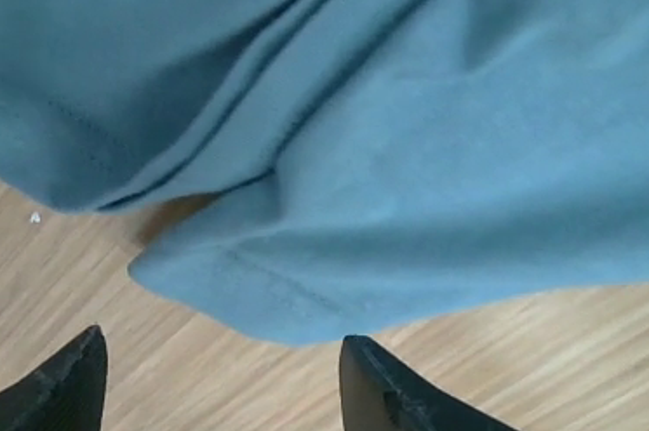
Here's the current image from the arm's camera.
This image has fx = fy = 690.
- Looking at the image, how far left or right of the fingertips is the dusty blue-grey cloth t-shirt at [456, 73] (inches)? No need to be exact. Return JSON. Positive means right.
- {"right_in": 2}
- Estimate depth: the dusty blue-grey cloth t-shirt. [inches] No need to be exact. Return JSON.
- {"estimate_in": 6}
